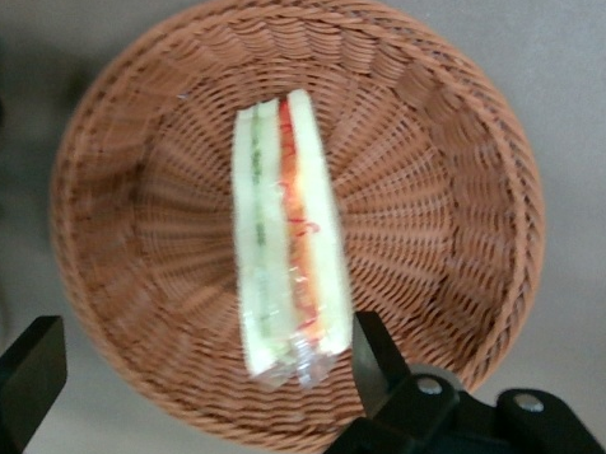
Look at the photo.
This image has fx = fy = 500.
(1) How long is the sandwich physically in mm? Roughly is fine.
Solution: 152 mm
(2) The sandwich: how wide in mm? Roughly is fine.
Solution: 54 mm
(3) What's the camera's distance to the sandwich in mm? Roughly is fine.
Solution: 246 mm
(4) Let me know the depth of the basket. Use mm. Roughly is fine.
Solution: 300 mm
